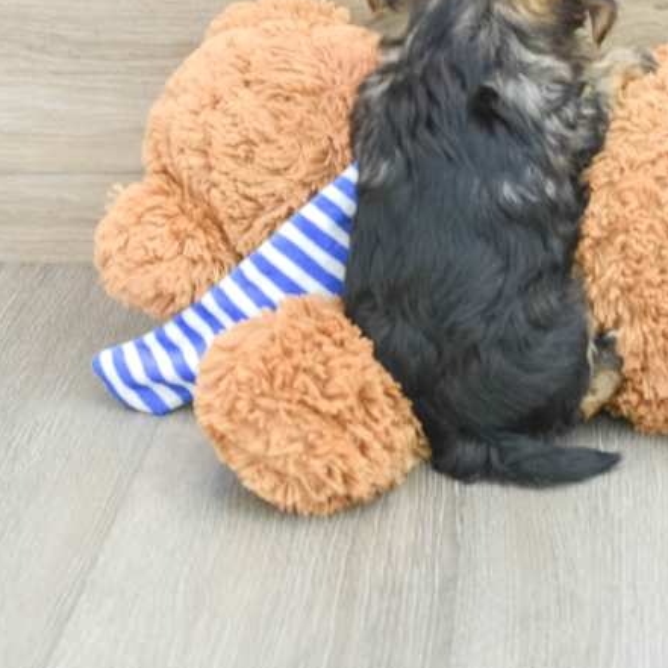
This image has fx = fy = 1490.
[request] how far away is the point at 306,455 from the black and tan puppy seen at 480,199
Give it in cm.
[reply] ~13.1 cm
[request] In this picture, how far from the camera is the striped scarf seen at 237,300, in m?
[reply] ~0.695 m
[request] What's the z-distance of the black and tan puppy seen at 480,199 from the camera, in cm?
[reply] ~64.3 cm
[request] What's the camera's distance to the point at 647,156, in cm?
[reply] ~66.2 cm
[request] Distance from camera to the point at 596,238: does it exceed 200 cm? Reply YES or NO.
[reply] NO
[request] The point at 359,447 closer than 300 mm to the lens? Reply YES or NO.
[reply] NO
